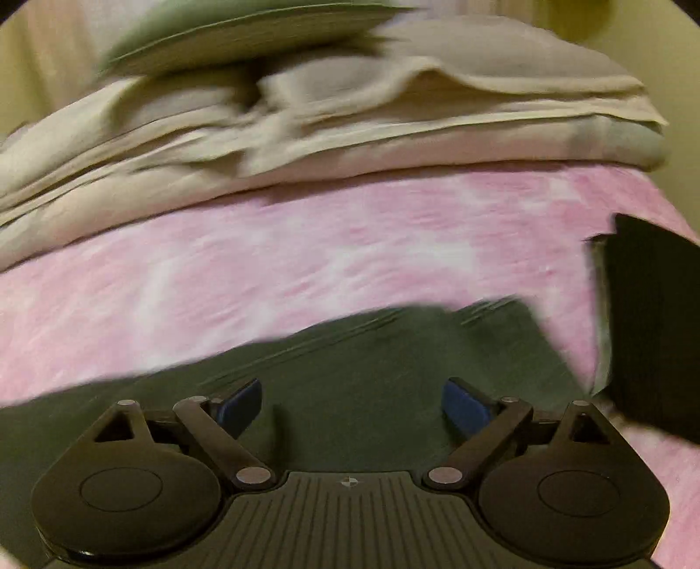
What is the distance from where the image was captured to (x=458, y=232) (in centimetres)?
34.0

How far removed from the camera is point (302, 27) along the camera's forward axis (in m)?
0.30

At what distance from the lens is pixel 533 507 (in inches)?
1.75

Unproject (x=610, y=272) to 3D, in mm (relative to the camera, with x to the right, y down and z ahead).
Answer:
(277, -27, 255)

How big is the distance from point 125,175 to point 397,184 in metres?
0.36

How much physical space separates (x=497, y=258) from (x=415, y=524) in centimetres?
31.8

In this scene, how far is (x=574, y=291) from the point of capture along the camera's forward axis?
0.28 m

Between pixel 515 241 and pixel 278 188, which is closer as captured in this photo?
pixel 515 241

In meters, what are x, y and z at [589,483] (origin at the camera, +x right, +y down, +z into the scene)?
(0.051, 0.038, 0.045)

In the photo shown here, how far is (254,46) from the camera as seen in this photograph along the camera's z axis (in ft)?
1.04

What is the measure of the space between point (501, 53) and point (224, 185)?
444 mm

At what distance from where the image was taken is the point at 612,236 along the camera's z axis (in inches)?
10.51

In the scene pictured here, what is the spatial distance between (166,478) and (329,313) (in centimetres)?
23.8

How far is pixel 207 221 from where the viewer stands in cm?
37.4

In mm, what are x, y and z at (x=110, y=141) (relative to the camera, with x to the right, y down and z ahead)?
(-320, -216, 323)

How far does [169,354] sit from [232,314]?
7.2cm

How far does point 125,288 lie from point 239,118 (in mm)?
246

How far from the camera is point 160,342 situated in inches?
10.86

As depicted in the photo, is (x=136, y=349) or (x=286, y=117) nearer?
(x=136, y=349)

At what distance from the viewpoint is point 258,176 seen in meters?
0.37
